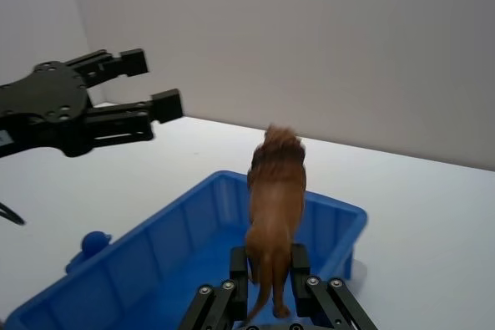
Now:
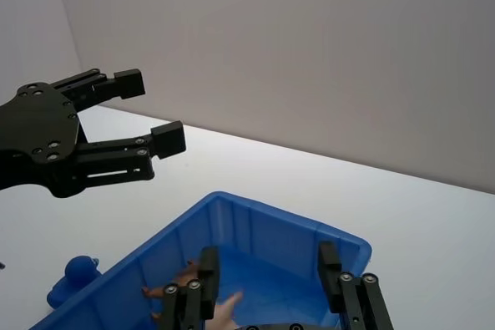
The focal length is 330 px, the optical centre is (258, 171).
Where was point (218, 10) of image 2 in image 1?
[220, 2]
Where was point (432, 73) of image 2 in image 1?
[429, 54]
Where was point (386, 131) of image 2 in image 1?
[386, 114]
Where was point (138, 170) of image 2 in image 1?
[140, 132]
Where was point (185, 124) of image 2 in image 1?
[191, 116]
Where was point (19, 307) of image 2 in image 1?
[38, 280]
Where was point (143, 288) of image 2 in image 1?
[151, 258]
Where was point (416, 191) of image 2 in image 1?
[417, 171]
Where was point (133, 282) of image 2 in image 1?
[143, 251]
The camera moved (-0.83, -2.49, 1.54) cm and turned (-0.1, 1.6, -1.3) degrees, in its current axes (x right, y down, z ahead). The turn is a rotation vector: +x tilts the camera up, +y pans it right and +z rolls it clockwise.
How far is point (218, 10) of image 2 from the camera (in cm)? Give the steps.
Match in image 1: (220, 2)
Lens distortion: small
Corrected for the turn = (220, 2) rotated by (0.1, -1.6, 1.3) degrees = (214, 0)
Parallax in y = 0 - 10 = -10 px
Pixels from centre = 0 - 171 = -171 px
Depth = (focal length * move down - pixels from centre * move ahead) / parallax = (330 * (-2.49) - (-171) * 1.54) / (-10) = (-821.7 - (-263.34)) / (-10) = -558.36 / (-10) = 55.8 cm
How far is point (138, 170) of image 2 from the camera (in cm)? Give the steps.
Match in image 1: (140, 132)
Lens distortion: small
Corrected for the turn = (140, 132) rotated by (0.1, -1.6, 1.3) degrees = (130, 128)
Parallax in y = 128 - 170 = -42 px
Pixels from centre = 128 - 171 = -43 px
Depth = (focal length * move down - pixels from centre * move ahead) / parallax = (330 * (-2.49) - (-43) * 1.54) / (-42) = (-821.7 - (-66.22)) / (-42) = -755.48 / (-42) = 18.0 cm
